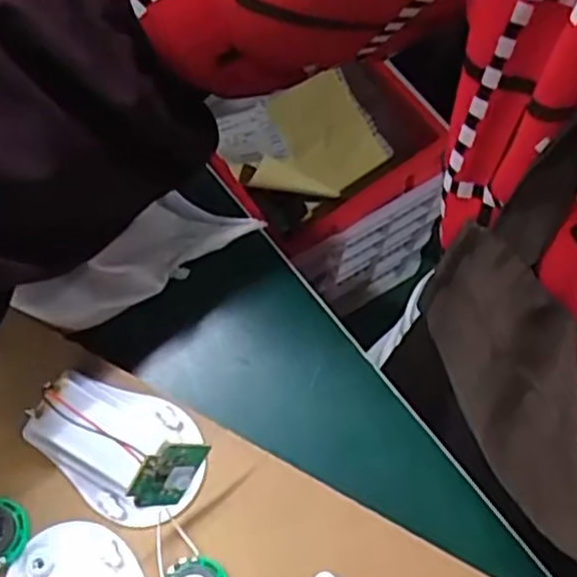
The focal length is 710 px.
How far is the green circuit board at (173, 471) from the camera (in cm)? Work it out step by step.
Endpoints: (126, 495), (210, 446)
Real size ≈ 3.8 cm
Apparent size = √((210 - 126)² + (495 - 446)²) = 97 px
Distance = focal length · real size / apparent size = 710 · 3.8 / 97 = 27.8 cm
